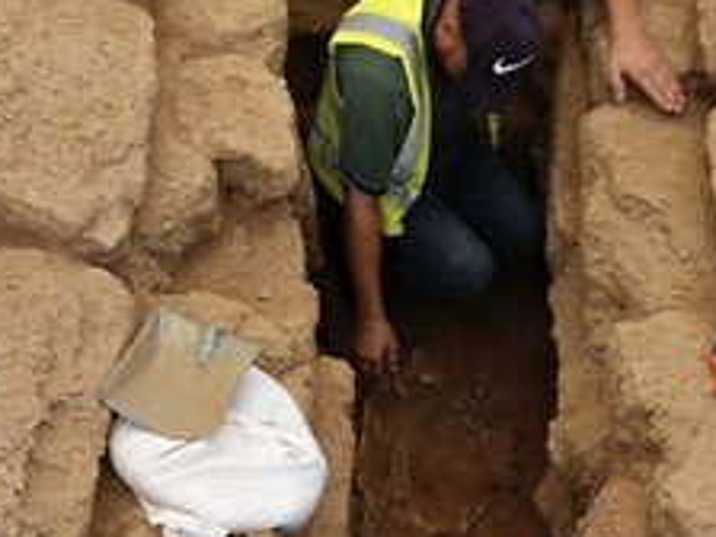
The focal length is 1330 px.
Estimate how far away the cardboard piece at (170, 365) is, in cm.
273.4
